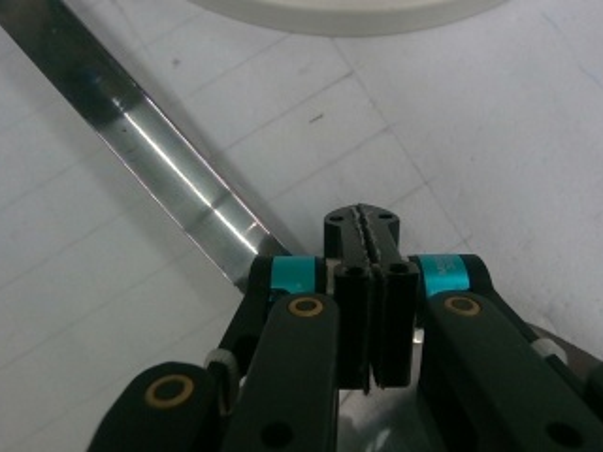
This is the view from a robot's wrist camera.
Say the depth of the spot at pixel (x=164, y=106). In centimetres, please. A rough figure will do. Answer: 12
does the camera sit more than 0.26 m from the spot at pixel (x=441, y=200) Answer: No.
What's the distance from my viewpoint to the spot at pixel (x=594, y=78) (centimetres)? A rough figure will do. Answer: 12
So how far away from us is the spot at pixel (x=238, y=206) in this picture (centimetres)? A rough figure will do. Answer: 12
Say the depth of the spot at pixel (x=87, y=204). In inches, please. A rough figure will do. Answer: 5
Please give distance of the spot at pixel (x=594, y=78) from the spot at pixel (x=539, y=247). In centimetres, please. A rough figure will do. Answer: 5
